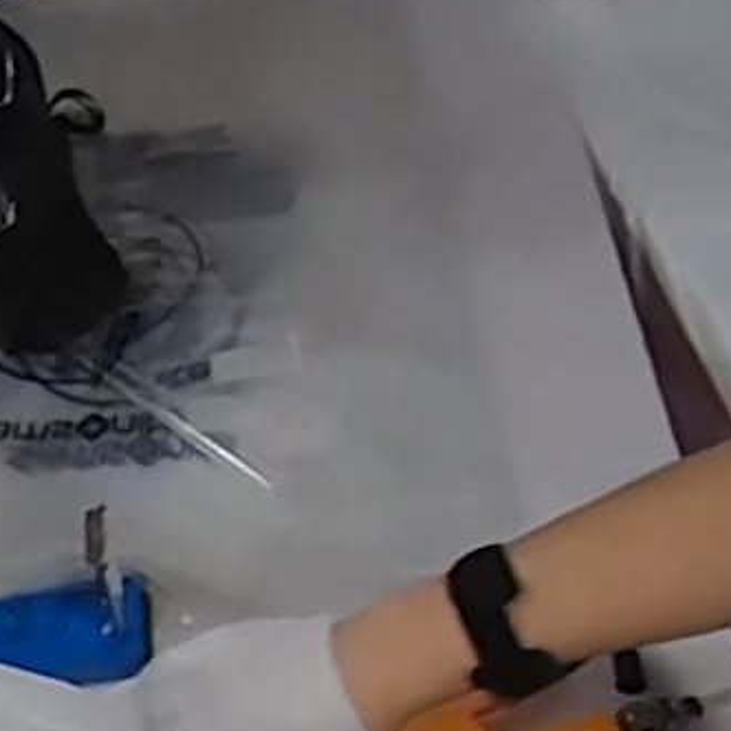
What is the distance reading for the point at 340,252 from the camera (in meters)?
1.052

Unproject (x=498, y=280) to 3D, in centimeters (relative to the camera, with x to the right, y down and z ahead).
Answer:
(10.9, -7.1, 104.1)

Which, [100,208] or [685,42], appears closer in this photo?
[100,208]

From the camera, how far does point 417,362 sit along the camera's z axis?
0.993 metres

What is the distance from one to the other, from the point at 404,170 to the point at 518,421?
66.0 centimetres

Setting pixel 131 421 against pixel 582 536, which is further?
pixel 131 421

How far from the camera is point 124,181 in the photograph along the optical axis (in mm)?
1156

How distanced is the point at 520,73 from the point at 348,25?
0.718ft

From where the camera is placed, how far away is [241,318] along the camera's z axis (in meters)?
1.005

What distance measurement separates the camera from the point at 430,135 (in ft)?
5.044

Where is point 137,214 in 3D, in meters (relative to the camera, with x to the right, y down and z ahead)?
(-0.209, -0.138, 1.124)

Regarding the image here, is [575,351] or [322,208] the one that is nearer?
[575,351]

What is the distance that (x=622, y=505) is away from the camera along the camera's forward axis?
559 millimetres

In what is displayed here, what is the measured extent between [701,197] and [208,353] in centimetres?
48.2

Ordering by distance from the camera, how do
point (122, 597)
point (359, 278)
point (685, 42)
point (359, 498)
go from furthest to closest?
point (685, 42) → point (359, 278) → point (359, 498) → point (122, 597)

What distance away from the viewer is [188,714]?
587 millimetres

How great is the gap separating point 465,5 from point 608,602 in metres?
1.046

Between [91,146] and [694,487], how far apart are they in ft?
2.569

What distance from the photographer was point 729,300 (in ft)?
3.643

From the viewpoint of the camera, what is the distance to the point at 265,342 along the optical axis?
0.990 m

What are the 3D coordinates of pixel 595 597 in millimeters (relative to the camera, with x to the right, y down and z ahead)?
(97, 98, 550)

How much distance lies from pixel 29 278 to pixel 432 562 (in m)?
0.388

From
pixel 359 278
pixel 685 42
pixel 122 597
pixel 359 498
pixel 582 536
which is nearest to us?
pixel 582 536
